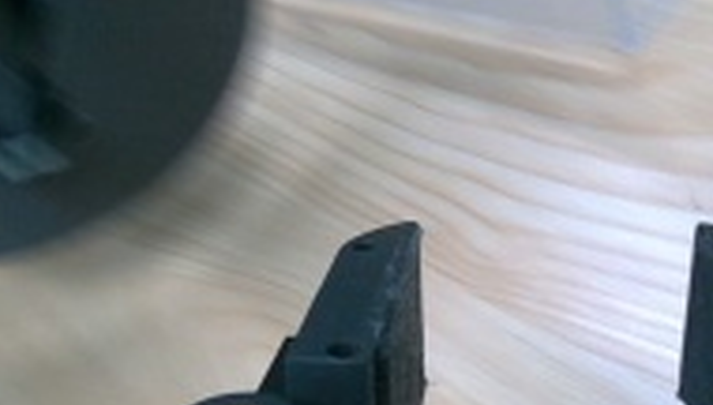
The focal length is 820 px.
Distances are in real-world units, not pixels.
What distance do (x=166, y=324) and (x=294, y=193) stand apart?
54 mm

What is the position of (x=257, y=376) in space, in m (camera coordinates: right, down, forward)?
(-0.025, 0.046, 0.219)

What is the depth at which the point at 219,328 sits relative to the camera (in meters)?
0.237

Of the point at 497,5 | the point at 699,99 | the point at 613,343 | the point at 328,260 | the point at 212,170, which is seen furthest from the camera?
the point at 212,170

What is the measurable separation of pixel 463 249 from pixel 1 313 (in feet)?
0.535

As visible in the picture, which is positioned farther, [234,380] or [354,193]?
[354,193]

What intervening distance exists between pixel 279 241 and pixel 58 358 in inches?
3.03

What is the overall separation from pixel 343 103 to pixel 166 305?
0.278ft

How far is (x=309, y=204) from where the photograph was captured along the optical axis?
0.828 feet

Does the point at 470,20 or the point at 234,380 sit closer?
the point at 234,380

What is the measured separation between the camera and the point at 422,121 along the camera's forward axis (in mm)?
251

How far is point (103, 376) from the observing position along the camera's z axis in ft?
0.808

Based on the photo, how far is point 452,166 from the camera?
23.4 cm

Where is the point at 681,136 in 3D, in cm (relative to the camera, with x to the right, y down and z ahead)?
(8.4, -1.7, 20.3)

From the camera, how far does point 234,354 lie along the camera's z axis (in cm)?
22.8

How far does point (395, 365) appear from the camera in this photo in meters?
0.084

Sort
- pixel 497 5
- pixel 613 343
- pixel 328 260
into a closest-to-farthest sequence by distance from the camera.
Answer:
pixel 613 343
pixel 328 260
pixel 497 5

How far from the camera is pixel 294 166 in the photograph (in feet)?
0.874

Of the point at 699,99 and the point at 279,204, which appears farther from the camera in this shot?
the point at 279,204

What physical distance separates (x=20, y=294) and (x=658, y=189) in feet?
0.691

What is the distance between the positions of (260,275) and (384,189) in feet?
0.143

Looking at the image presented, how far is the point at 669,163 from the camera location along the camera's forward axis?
19.9 cm

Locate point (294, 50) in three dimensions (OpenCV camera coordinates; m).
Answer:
(-0.021, -0.055, 0.308)
